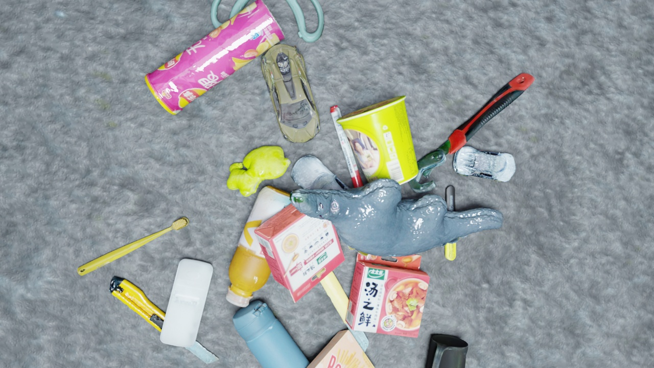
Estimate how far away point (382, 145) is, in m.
0.671
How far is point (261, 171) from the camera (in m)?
0.723
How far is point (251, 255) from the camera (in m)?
0.699
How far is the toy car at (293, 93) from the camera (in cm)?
74.4
